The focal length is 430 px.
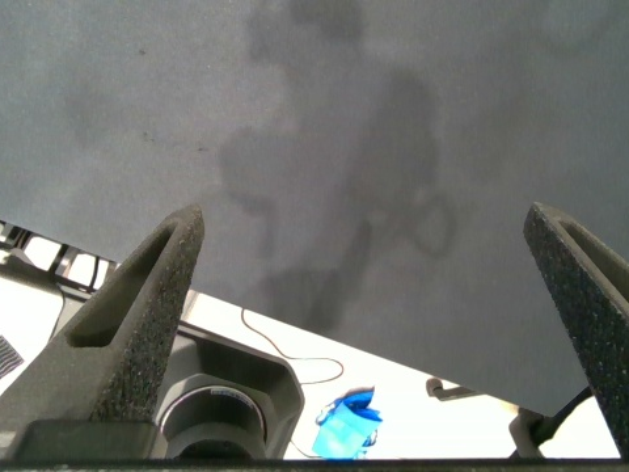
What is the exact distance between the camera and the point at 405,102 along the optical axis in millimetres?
243

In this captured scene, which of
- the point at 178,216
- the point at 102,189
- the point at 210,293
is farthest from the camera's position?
the point at 210,293

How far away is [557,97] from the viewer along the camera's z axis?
9.48 inches

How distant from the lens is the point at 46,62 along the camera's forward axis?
232 millimetres

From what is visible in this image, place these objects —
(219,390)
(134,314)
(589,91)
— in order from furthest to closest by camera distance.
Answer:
(219,390) > (589,91) > (134,314)

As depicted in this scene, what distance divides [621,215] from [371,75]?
194 millimetres

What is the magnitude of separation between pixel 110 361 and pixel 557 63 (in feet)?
0.856

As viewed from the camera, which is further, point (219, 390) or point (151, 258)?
point (219, 390)

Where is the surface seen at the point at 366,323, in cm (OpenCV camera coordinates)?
(3.9, 6.6, 31.9)

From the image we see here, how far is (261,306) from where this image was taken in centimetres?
31.1

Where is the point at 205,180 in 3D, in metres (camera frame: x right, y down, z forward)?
(-0.068, -0.034, 0.265)

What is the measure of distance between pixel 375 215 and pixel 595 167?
5.55 inches

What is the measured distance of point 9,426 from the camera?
0.203 ft

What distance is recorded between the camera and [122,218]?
27.6 centimetres

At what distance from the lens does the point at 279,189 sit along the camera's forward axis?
0.268m

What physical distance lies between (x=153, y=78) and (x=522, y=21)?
20.1 cm

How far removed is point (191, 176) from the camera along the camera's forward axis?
263mm

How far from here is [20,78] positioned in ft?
0.772

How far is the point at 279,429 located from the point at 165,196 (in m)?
0.234

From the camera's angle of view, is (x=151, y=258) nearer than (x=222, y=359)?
Yes

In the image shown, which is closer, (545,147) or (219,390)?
(545,147)

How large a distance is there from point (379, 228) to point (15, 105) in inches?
8.90

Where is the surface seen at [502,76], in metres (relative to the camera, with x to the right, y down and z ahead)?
(0.106, -0.089, 0.235)
